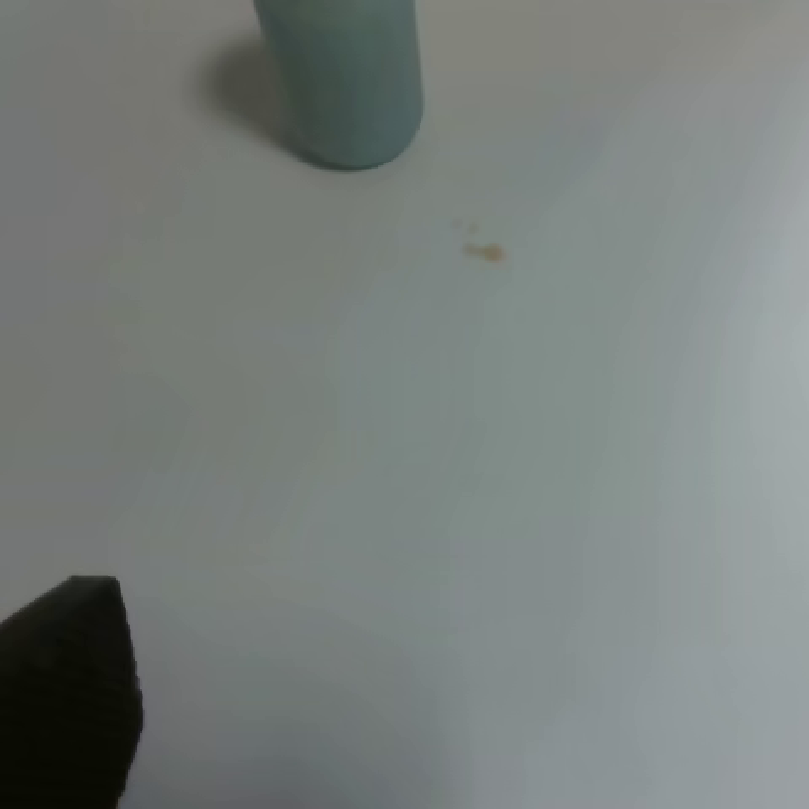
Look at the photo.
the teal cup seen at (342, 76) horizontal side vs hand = Left.
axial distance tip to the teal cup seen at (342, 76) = 0.36 m.
